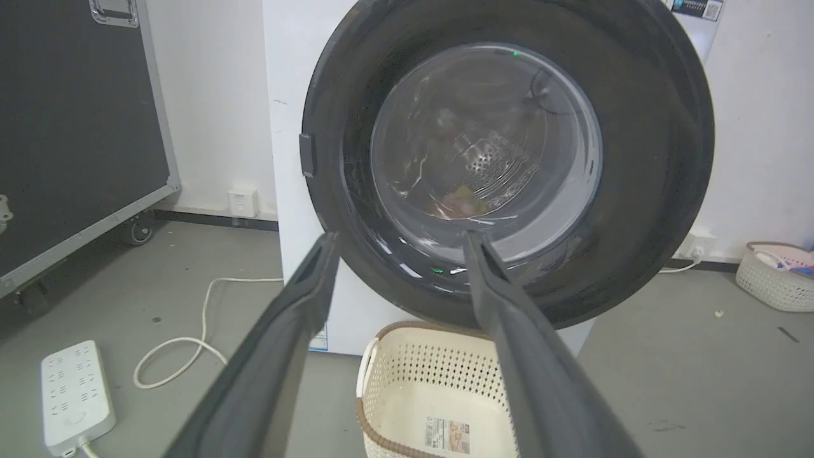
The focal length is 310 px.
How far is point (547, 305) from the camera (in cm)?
43.5
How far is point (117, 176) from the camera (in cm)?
87.1
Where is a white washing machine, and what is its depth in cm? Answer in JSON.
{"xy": [496, 116], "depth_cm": 48.1}
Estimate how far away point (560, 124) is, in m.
0.459
